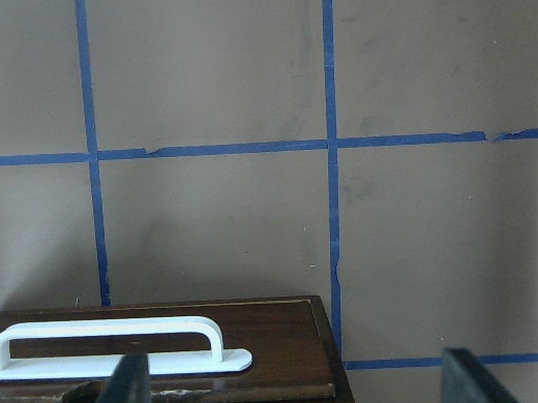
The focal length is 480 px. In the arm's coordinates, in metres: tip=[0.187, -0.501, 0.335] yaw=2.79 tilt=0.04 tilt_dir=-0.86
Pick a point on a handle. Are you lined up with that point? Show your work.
Handle: at (106, 326)
Where the gripper would land: (279, 216)
Offset right in the image: about -0.125 m
Offset up in the image: about -0.052 m
Image right, in the arm's axes = (cos(yaw), sin(yaw)) = (cos(2.79), sin(2.79)) = (-0.939, 0.344)
Image up, in the arm's axes = (-sin(yaw), cos(yaw)) = (-0.344, -0.939)
Move = offset right * image right + offset up * image up = -0.125 * (-0.939, 0.344) + (-0.052) * (-0.344, -0.939) = (0.135, 0.006) m
New position = tip + move = (0.187, -0.501) + (0.135, 0.006) = (0.322, -0.495) m
Distance to move = sqrt(0.135^2 + 0.006^2) = 0.135 m
Lined up (within 0.02 m)? 0.135 >= 0.02, so no
